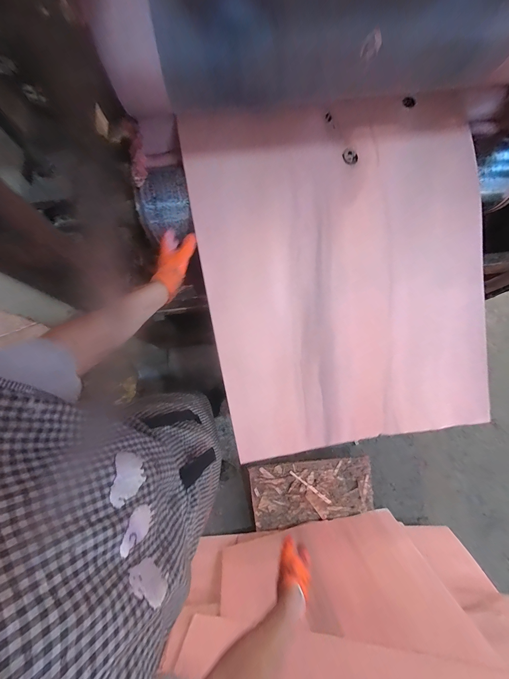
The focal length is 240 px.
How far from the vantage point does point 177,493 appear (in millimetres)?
393

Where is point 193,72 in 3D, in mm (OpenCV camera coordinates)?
(-149, -654, 595)

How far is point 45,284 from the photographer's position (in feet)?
2.08

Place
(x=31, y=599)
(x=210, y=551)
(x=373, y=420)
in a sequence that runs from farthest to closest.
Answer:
(x=210, y=551) > (x=373, y=420) > (x=31, y=599)

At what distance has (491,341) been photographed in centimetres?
142.4

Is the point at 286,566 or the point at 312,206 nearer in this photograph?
the point at 286,566

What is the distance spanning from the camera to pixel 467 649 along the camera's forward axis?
717mm

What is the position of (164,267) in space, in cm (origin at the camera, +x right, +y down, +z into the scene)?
(-19.9, -15.9, 53.7)

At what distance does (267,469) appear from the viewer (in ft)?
3.94

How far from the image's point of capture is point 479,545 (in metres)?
1.30

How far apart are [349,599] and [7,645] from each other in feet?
3.83

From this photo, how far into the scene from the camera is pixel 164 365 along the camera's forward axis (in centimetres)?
148.9

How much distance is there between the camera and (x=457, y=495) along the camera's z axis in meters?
1.39

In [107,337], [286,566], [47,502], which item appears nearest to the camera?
[47,502]

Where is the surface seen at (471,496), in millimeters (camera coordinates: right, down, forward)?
(1214, 877, 1357)

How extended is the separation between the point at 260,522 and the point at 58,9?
6.343 feet

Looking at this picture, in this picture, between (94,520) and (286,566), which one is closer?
(94,520)

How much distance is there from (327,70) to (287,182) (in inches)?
11.05

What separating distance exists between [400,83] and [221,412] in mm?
1454

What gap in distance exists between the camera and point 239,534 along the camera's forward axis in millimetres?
1204

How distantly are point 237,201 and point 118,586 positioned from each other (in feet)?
2.59

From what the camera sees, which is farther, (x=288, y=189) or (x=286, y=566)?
(x=288, y=189)

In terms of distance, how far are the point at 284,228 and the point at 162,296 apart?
0.42m
